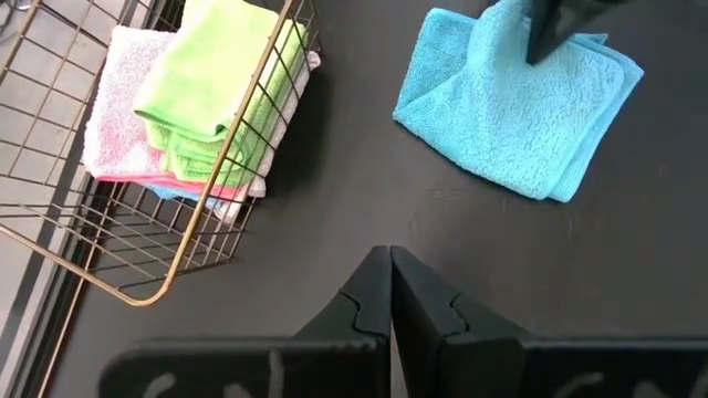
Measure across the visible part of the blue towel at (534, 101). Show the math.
Physical size ~ 18.0 cm
Opposite edges: (414, 49), (605, 133)
Apparent size = sqrt((605 - 414)**2 + (133 - 49)**2) = 209 px
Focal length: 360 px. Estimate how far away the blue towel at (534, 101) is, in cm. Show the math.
Distance = focal length * physical size / apparent size = 360 * 18.0 / 209 = 31.0 cm
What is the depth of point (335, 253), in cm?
33.4
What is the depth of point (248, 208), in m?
0.359
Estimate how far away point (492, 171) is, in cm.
30.7
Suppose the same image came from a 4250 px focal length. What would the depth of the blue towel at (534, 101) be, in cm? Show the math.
Distance = focal length * physical size / apparent size = 4250 * 18.0 / 209 = 366.0 cm
